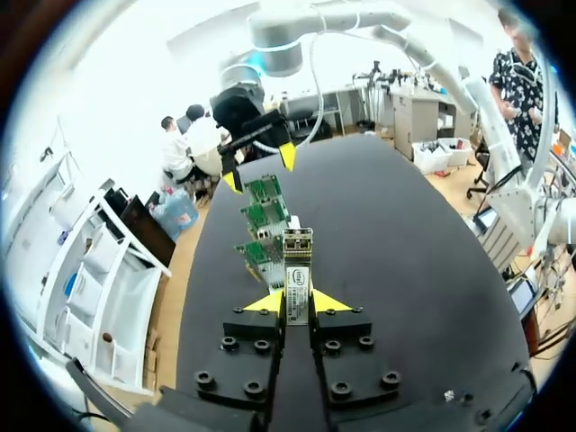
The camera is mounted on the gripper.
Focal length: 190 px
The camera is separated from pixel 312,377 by 21.0 cm.
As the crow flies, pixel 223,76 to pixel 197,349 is 55.1 cm.
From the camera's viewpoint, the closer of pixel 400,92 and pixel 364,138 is pixel 364,138.
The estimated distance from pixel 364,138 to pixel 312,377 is 80.8 cm.
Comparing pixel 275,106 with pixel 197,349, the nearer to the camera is pixel 197,349.
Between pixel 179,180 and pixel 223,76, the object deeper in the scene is pixel 179,180.
